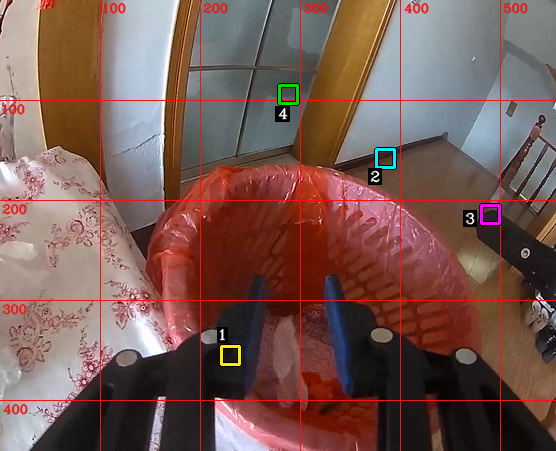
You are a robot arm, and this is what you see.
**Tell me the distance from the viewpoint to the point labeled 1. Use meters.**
0.074 m.

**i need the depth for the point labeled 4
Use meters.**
1.417 m.

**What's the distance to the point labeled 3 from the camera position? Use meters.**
0.124 m.

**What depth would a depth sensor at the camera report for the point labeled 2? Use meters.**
2.191 m.

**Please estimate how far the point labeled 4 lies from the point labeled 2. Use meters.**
1.152 m.

